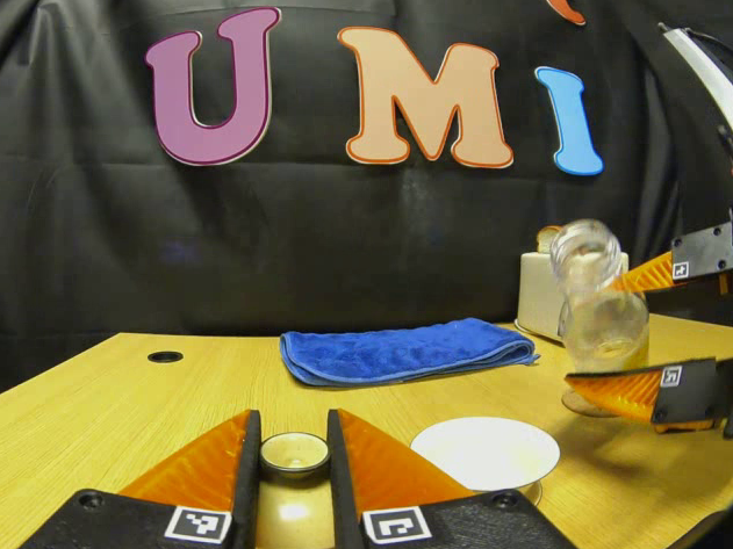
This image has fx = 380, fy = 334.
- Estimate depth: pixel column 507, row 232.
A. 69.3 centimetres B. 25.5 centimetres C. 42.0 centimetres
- A
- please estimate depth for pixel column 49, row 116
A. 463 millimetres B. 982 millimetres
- A
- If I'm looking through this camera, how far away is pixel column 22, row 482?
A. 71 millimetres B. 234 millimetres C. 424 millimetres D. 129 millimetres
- D
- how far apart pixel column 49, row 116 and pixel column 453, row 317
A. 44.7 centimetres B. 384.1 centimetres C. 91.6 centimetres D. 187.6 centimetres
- C
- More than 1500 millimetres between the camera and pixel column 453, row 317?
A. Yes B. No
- B
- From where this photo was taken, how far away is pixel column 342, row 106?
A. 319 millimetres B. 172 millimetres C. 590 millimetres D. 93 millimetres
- C
